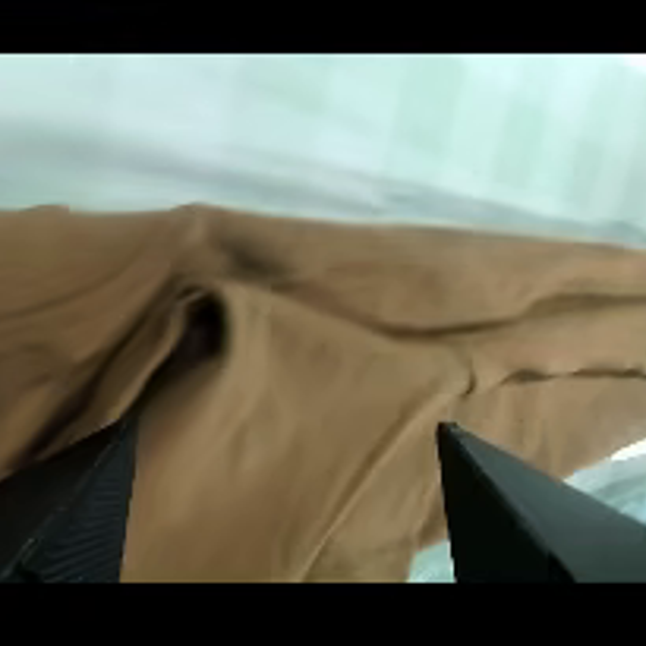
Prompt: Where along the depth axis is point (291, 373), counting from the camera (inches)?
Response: 11.6 in.

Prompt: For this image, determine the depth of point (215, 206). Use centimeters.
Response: 24.3 cm.

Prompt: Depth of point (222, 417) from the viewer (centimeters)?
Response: 27.1 cm.

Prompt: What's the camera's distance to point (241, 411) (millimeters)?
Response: 279 mm.

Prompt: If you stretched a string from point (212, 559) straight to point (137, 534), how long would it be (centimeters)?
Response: 4.2 cm.

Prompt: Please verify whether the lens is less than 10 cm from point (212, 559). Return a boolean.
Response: False

